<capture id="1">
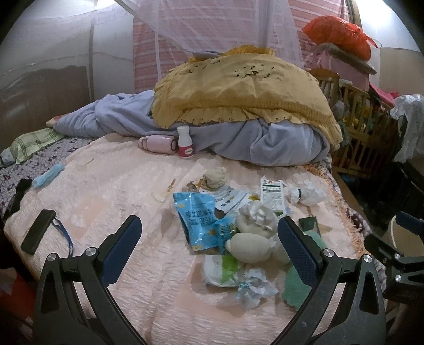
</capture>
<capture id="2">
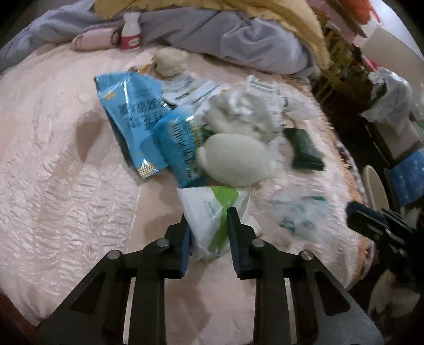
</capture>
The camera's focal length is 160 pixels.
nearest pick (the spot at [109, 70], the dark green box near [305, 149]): The dark green box near [305, 149]
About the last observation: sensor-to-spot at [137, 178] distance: 144 mm
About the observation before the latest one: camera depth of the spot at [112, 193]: 384 mm
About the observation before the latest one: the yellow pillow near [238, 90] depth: 441 mm
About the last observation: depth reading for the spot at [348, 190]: 209 mm
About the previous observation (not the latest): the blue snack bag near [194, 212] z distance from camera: 293 mm
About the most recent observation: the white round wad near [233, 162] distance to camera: 125 mm
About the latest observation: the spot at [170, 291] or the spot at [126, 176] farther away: The spot at [126, 176]
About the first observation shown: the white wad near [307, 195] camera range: 333 mm
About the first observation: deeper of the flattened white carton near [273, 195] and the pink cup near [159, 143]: The pink cup
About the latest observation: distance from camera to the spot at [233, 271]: 119 mm
